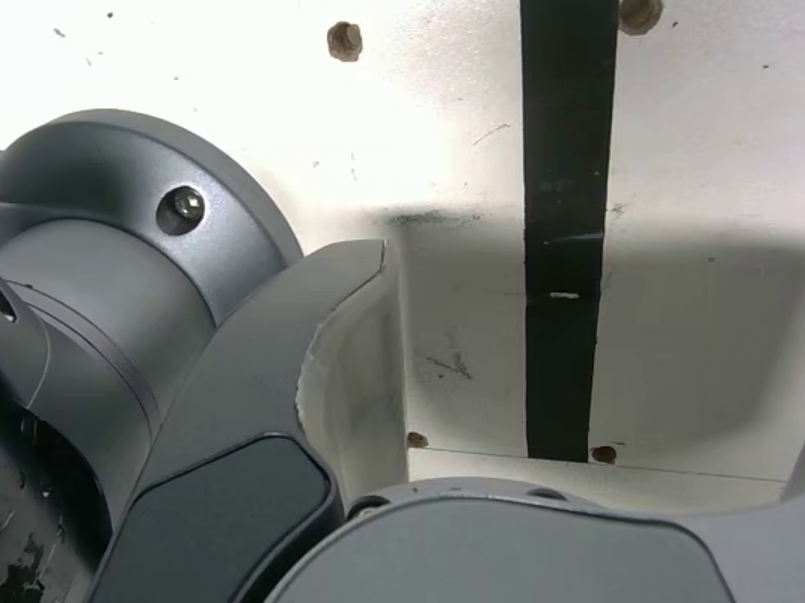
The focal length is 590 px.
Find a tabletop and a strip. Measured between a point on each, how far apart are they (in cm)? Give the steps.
Tabletop: at (216, 14), depth ≈ 14.0 cm
Strip: at (570, 210), depth ≈ 14.9 cm
Offset across the image ≈ 9.8 cm
Depth offset = 14.9 − 14.0 = 0.9 cm
Straight-line distance = √(offset across the image² + depth offset²) = √(9.8² + 0.9²) = 9.8 cm
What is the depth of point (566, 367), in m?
0.177
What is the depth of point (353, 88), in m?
0.143
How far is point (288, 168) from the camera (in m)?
0.159
